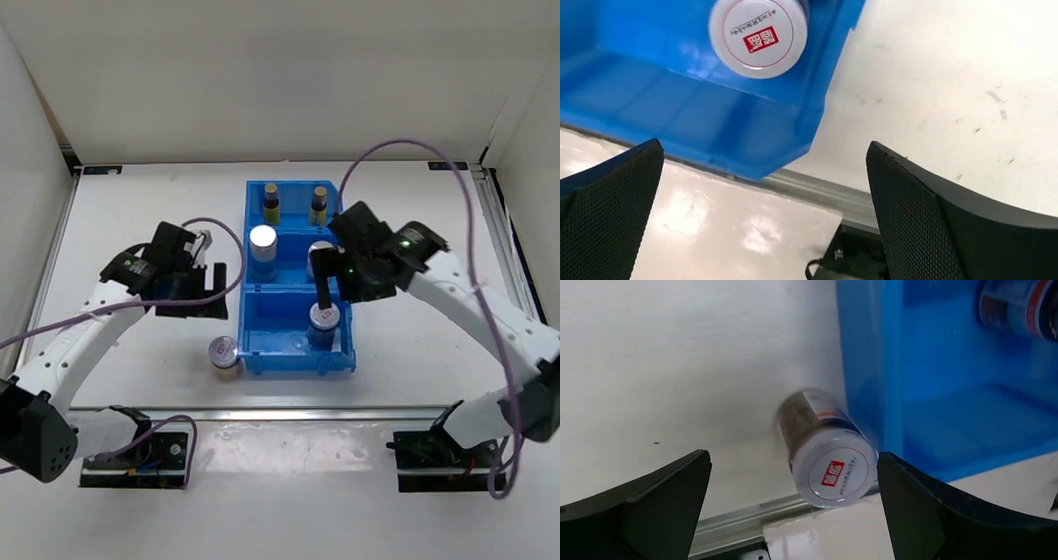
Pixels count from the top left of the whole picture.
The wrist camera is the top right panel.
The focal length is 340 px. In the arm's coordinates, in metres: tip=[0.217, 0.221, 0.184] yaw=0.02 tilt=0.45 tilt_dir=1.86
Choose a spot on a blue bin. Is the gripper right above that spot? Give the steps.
Blue bin: at (604, 9)
Spot straight below the gripper: (797, 42)
Offset right in the image ≈ -0.183 m
Offset up in the image ≈ 0.025 m
Image right, in the arm's axes = (cos(yaw), sin(yaw)) = (cos(0.02), sin(0.02)) = (1.000, 0.020)
Image up, in the arm's axes = (-sin(yaw), cos(yaw)) = (-0.020, 1.000)
Move = offset right × image right + offset up × image up = -0.183 × (1.000, 0.020) + 0.025 × (-0.020, 1.000) = (-0.183, 0.021) m
New position = tip + move = (0.217, 0.221) + (-0.183, 0.021) = (0.034, 0.242) m
Distance to move = √((-0.183)² + 0.021²) = 0.184 m
Lined up (within 0.02 m)? 0.184 ≥ 0.02, so no
